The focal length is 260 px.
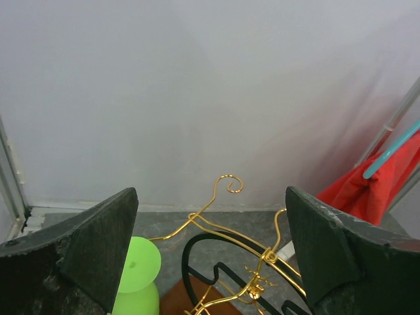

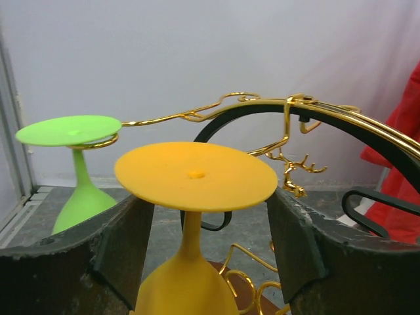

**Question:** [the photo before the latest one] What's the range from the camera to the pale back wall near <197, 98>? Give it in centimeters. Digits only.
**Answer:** 53

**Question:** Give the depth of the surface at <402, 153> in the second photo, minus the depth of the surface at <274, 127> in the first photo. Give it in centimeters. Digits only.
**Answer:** -44

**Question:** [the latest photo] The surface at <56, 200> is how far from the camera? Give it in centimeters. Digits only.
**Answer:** 52

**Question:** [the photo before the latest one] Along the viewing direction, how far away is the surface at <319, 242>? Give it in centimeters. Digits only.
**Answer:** 10

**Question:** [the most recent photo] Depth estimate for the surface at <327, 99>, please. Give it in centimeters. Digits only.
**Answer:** 56

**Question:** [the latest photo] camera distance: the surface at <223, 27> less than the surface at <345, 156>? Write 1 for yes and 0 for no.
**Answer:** 1

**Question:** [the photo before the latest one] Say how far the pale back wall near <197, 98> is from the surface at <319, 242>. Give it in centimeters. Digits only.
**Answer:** 46

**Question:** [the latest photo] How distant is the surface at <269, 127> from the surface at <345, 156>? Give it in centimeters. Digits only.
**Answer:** 22

